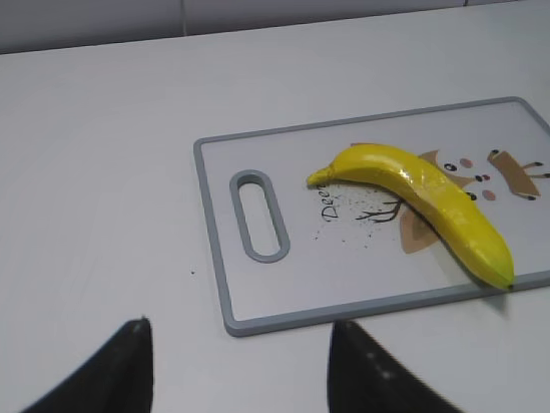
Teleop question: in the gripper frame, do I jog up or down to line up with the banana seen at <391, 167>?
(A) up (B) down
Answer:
(B) down
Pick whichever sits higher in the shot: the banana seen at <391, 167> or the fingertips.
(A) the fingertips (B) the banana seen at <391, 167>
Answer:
(B) the banana seen at <391, 167>
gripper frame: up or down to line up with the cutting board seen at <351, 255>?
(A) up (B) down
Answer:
(B) down
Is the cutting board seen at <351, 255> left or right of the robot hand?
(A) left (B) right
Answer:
(B) right
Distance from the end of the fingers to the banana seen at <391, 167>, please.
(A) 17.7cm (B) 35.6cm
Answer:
(B) 35.6cm
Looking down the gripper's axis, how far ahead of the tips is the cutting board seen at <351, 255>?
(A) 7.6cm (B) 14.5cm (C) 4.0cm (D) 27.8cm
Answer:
(D) 27.8cm
